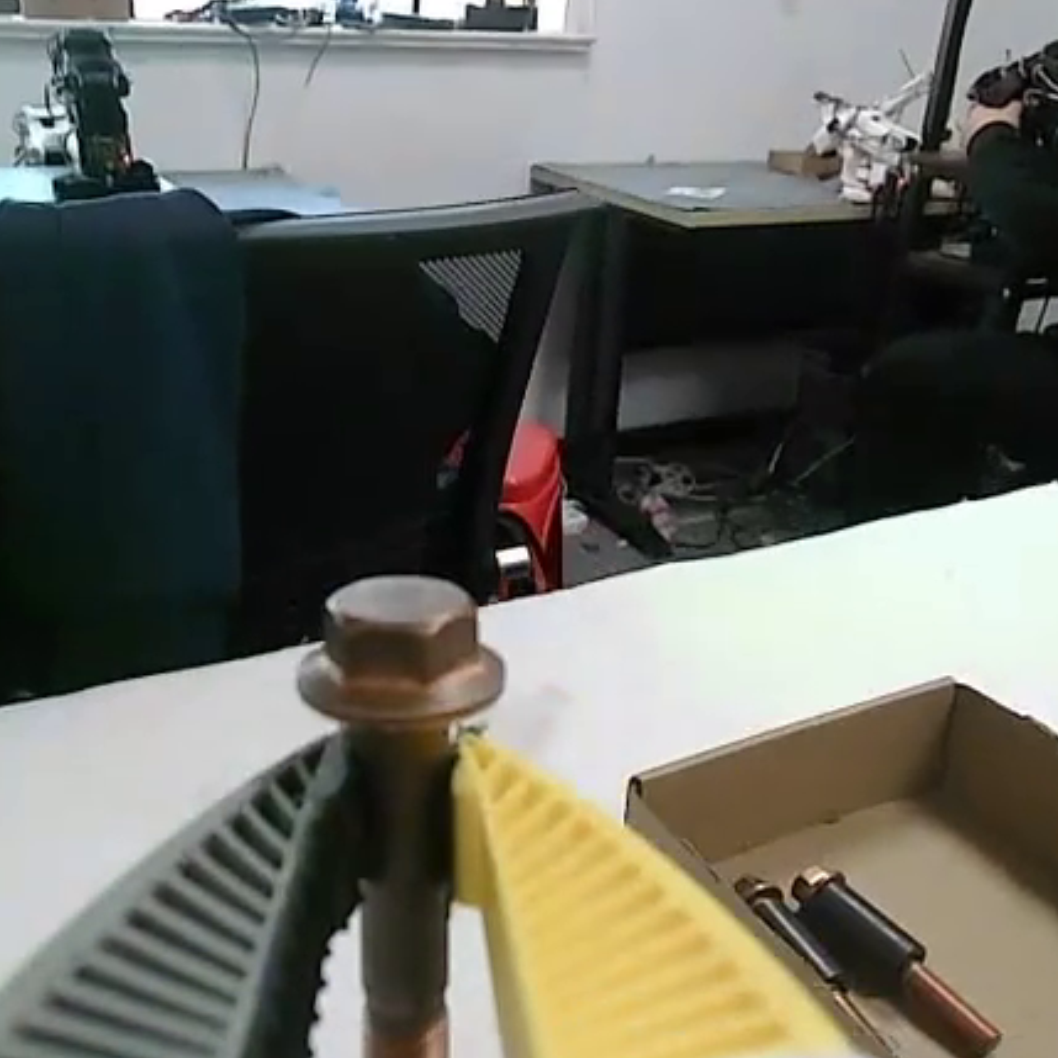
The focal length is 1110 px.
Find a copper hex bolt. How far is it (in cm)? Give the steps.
Position in the image: (879, 948)
Edges: (874, 988), (916, 939)
Apparent span = √((916 − 874)² + (988 − 939)²) = 65 px
Actual span ≈ 2.1 cm
Distance from the camera = focal length × actual span / apparent span = 1110 × 2.1 / 65 = 35.9 cm
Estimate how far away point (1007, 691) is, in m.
0.525
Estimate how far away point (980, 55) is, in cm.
260.3
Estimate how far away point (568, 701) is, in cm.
51.5
